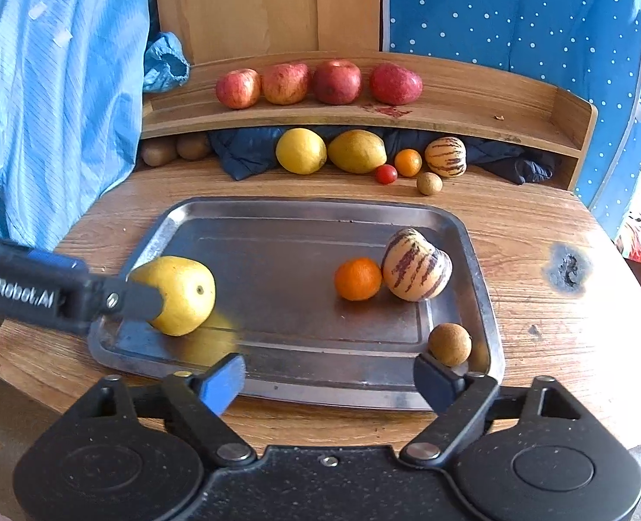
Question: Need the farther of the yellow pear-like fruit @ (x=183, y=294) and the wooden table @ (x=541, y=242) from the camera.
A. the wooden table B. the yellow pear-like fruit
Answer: A. the wooden table

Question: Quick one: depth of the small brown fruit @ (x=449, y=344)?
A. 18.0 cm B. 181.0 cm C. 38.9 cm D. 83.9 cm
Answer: A. 18.0 cm

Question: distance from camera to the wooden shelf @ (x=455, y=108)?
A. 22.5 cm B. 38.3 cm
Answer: B. 38.3 cm

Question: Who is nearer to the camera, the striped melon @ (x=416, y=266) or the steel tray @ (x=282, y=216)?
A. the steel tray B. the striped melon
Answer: B. the striped melon

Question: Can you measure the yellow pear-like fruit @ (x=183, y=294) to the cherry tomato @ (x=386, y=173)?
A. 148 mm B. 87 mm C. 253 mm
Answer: C. 253 mm

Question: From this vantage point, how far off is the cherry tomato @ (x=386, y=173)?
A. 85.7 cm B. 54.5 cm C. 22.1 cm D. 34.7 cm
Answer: D. 34.7 cm

